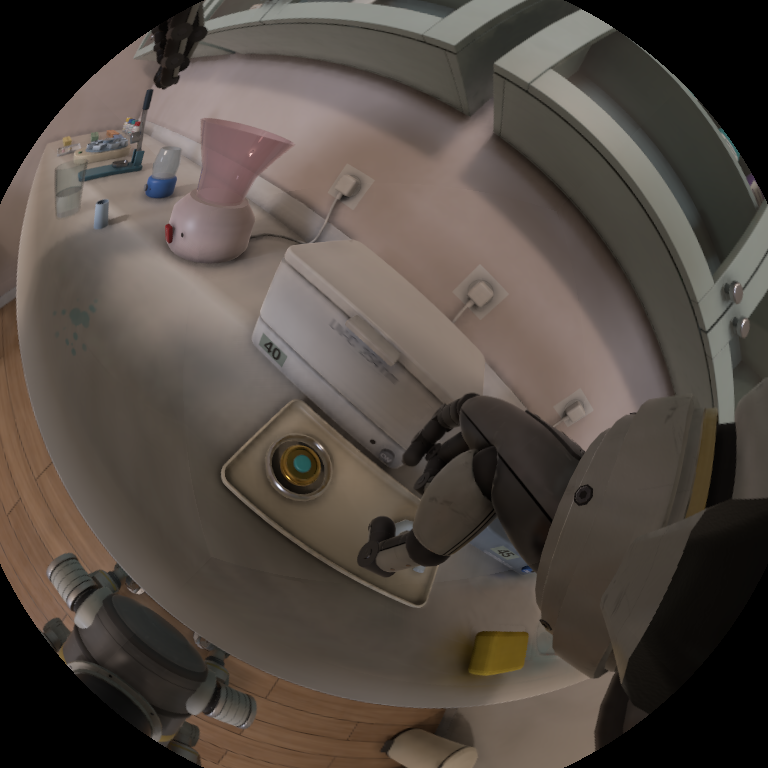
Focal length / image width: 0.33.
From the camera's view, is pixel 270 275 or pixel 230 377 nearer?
pixel 230 377

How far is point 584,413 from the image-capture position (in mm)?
440

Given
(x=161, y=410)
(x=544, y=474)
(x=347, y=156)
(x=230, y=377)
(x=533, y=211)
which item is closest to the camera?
(x=544, y=474)

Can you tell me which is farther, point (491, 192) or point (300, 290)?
point (491, 192)

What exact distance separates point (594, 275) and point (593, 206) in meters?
0.141

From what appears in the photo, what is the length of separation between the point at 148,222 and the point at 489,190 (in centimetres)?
60.4

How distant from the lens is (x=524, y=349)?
1.499ft

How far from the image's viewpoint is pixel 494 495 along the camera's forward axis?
0.200 feet

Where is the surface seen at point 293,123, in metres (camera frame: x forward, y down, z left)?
(0.341, -0.602, 0.209)

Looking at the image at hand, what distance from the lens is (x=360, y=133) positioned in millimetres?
333

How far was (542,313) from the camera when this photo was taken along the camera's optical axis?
1.337ft

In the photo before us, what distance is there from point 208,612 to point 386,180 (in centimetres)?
63.8

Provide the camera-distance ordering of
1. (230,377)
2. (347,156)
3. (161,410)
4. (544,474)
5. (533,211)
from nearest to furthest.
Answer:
1. (544,474)
2. (161,410)
3. (230,377)
4. (533,211)
5. (347,156)

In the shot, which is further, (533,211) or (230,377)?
(533,211)

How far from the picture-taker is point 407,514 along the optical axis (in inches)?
10.38

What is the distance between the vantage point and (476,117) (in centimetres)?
25.3

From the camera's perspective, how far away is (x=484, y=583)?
0.259m

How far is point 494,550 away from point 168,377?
44.2 cm

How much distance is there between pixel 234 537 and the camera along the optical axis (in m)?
0.154

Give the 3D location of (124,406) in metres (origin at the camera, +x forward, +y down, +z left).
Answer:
(0.142, 0.020, 0.230)

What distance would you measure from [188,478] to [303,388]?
155 millimetres

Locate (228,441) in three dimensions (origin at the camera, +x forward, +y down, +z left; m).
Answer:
(0.198, 0.052, 0.141)

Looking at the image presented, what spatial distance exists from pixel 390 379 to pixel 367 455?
0.108m
